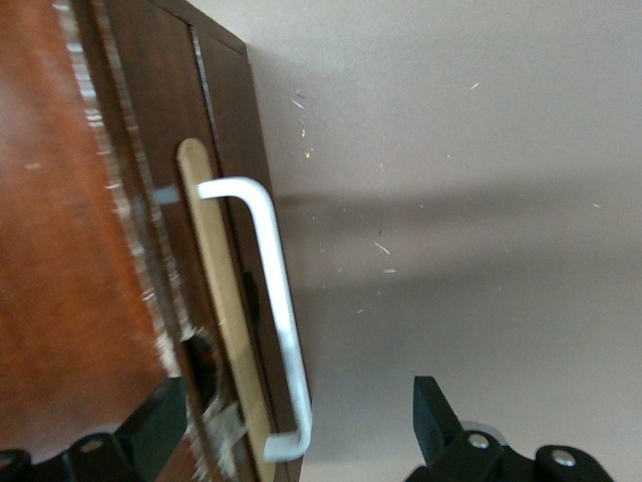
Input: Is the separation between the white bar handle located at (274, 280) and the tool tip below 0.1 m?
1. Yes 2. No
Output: 1. Yes
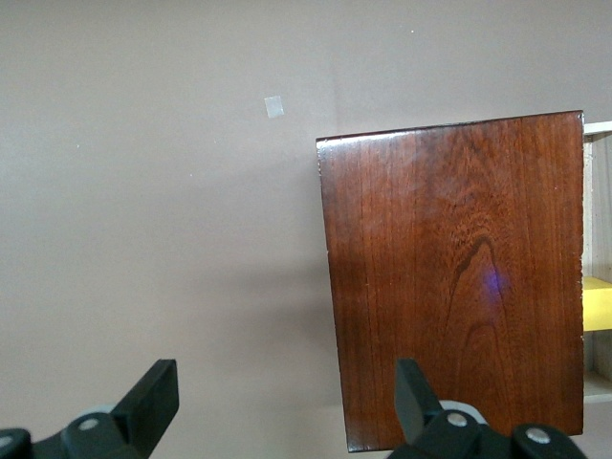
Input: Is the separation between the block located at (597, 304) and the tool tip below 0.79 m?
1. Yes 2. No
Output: 1. Yes
